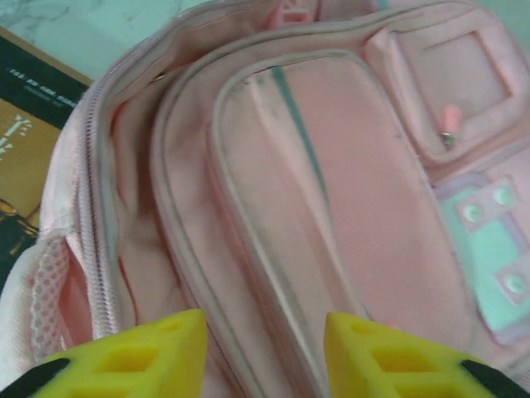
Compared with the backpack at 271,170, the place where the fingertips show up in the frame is lower.
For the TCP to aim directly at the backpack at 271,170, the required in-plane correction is 0.2 centimetres to the right and 1.2 centimetres up.
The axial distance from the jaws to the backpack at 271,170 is 10.1 centimetres.
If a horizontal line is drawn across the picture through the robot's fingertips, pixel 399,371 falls below it.
